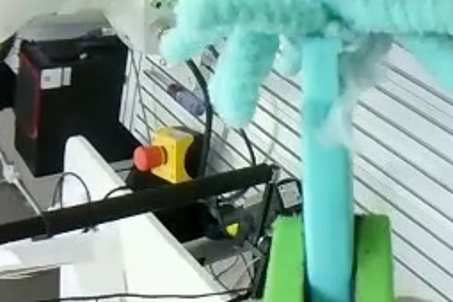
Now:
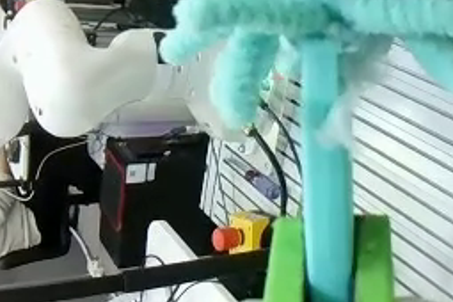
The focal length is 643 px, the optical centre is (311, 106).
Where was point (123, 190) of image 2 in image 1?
[38, 97]
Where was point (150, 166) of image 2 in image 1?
[65, 70]
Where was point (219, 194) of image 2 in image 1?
[139, 107]
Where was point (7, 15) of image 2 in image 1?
out of view
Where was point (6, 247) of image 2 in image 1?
out of view
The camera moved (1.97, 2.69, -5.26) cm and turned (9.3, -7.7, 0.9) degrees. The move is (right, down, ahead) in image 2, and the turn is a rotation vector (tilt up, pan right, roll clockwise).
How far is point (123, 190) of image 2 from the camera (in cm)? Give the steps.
Match in image 1: (38, 97)
Lens distortion: too large to triangulate
Depth ~ 235.3 cm
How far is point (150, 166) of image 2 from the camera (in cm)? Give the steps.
Match in image 1: (65, 70)
Lens distortion: too large to triangulate
Depth ~ 239.2 cm
